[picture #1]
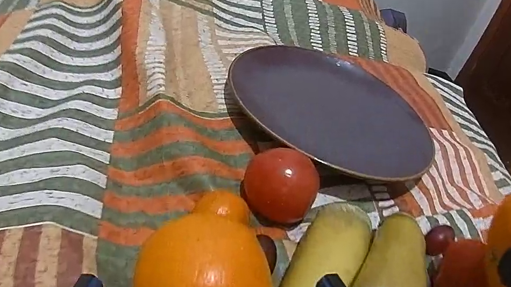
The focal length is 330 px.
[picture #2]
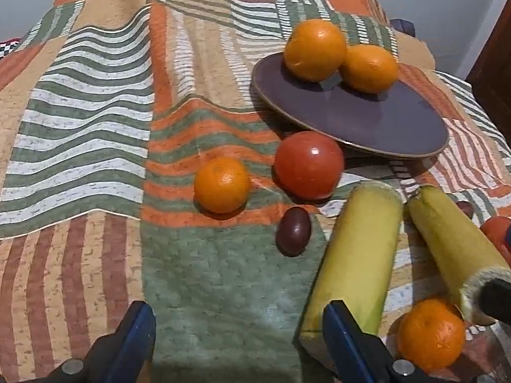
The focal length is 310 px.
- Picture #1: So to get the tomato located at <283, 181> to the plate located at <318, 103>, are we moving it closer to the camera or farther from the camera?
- Farther.
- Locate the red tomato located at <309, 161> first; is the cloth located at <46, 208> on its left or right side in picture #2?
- Left.
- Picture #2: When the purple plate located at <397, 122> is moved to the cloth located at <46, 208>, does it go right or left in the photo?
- Left.
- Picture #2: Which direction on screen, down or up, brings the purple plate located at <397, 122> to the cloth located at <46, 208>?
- Down.
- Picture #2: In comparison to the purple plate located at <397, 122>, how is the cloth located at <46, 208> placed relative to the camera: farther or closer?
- Closer.
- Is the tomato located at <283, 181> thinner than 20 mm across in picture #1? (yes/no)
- No.
